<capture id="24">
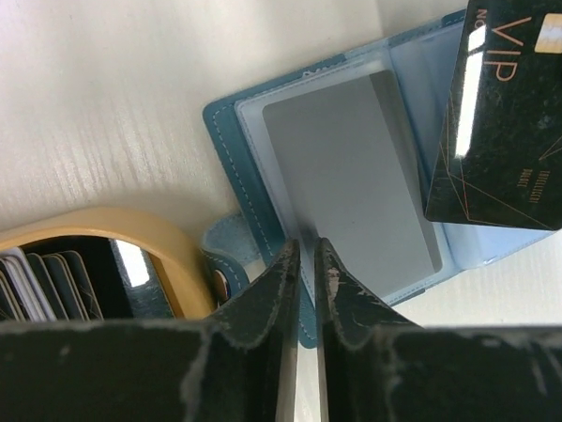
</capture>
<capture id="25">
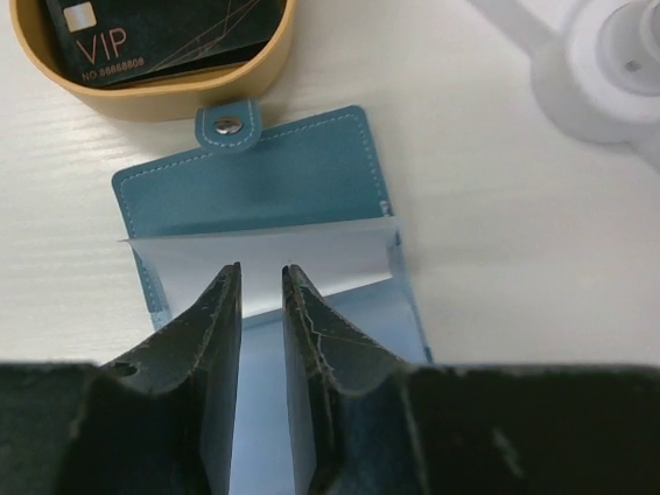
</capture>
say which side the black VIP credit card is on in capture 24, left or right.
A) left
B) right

B)

